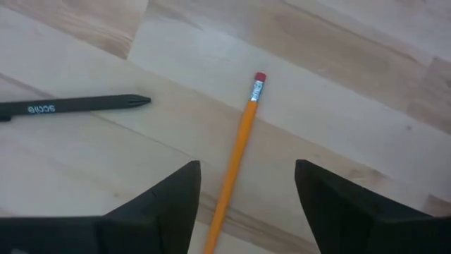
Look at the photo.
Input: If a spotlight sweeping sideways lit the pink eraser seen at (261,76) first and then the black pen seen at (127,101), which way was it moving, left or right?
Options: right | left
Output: left
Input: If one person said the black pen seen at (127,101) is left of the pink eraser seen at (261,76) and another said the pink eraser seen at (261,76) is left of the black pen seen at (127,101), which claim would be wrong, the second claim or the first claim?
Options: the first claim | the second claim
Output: the second claim
